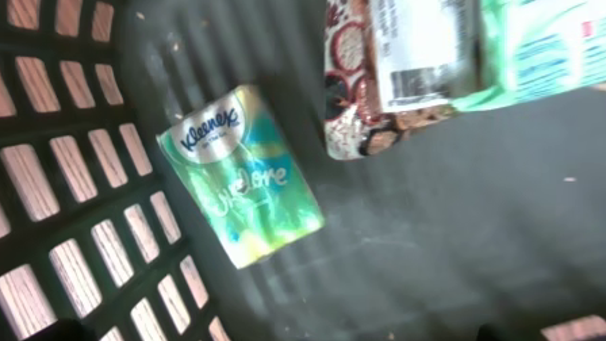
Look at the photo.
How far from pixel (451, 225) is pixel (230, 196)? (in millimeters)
Best guess: 112 millimeters.
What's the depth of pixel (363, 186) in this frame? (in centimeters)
Roughly 22.6 centimeters from the viewpoint.
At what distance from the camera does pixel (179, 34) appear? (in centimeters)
21.8 centimeters.
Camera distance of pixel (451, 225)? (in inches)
Approximately 8.9 inches.
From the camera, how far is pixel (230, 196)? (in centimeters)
Close to 20.2 centimeters.
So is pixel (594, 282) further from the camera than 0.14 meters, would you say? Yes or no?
Yes
